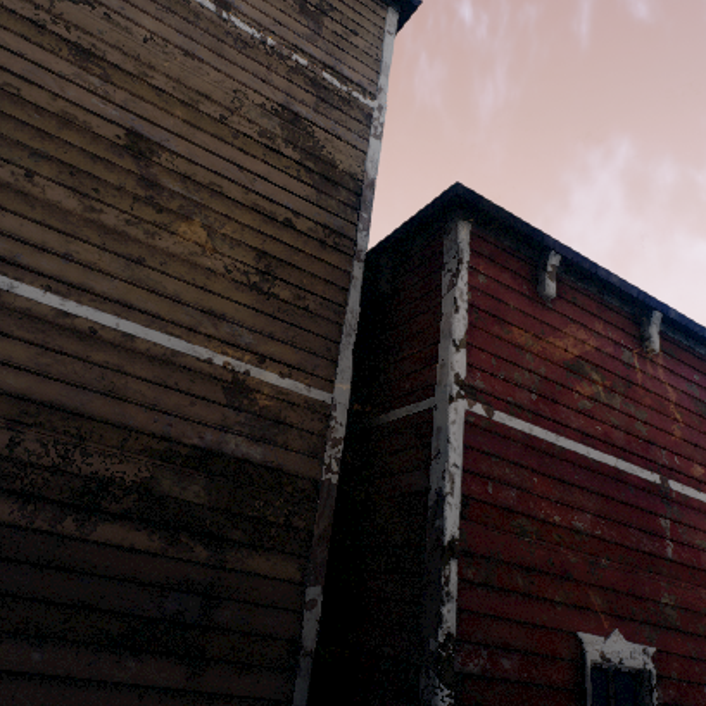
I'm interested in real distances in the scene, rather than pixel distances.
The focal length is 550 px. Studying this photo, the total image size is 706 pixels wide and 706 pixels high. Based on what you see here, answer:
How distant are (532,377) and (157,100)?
4591mm

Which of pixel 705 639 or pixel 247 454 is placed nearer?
pixel 247 454

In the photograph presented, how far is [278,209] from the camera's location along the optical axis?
18.8 feet

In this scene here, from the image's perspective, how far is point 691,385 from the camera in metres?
7.37

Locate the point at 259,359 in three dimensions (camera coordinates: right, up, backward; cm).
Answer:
(-88, -6, -505)

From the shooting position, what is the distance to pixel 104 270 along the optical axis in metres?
4.44

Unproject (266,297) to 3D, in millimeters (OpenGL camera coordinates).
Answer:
(-859, 537, -5299)

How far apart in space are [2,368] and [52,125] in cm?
224

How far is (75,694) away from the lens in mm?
3474

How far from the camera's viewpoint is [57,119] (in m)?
4.62

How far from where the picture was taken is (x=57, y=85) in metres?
4.71

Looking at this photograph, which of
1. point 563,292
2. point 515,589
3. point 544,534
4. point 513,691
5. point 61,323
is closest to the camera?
point 61,323

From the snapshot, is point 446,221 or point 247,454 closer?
point 247,454

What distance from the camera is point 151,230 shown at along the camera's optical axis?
4.81m

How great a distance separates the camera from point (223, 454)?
14.9 feet

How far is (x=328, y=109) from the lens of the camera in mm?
6609

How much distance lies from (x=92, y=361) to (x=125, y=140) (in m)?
2.18

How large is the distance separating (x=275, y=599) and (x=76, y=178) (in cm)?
393

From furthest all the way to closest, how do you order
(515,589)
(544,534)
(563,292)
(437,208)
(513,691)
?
(563,292), (437,208), (544,534), (515,589), (513,691)

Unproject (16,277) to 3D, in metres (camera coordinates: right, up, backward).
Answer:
(-2.62, 0.59, -4.03)

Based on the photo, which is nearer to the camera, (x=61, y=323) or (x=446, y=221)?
(x=61, y=323)

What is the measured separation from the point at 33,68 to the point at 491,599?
19.6 feet

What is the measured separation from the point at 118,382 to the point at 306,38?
16.3ft
